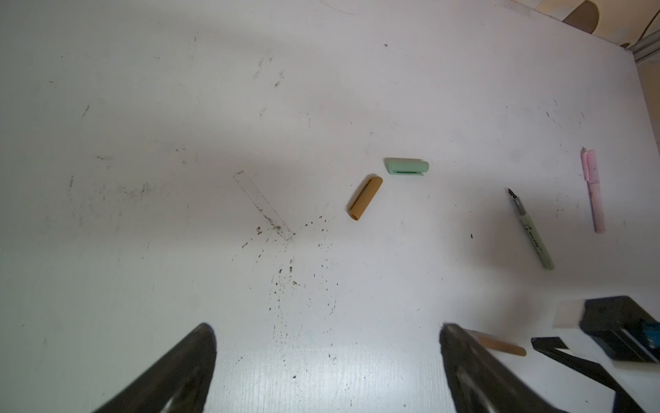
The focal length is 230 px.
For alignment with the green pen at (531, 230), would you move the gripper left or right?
My answer: right.
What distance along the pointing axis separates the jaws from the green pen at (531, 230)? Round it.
I'd say 0.22 m.
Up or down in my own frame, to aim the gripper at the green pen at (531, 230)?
It's down in the gripper's frame.
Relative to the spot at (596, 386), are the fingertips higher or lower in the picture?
In the picture, the fingertips appear higher than the spot at (596, 386).
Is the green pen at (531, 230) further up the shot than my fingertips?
Yes.
